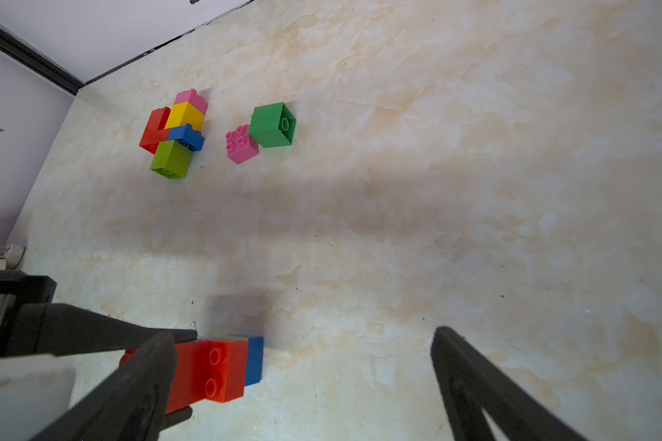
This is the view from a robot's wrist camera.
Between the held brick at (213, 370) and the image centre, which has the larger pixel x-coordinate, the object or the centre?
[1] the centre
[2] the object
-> 1
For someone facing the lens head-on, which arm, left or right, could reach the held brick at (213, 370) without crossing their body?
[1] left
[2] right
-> 2
